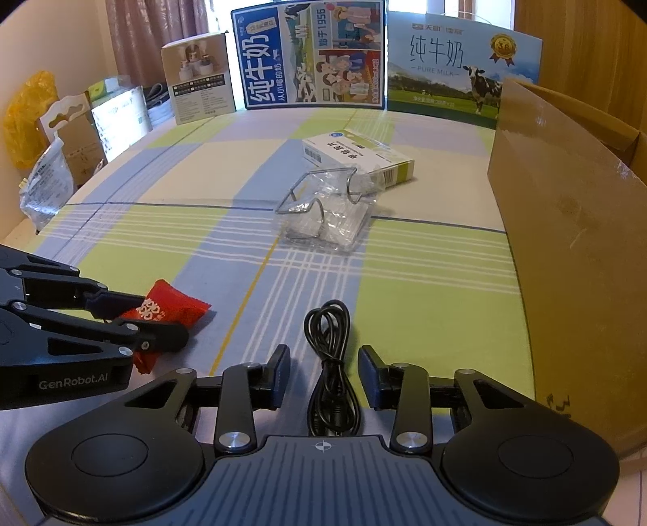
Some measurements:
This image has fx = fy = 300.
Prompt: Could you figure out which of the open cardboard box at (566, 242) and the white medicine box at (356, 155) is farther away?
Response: the white medicine box

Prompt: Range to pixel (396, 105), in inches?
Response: 18.7 inches

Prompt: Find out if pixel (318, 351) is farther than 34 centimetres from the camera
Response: no

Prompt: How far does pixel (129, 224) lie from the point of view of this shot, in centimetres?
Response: 29.0 centimetres

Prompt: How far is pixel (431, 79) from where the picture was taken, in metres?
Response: 0.416 metres

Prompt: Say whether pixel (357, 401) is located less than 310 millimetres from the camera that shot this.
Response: yes

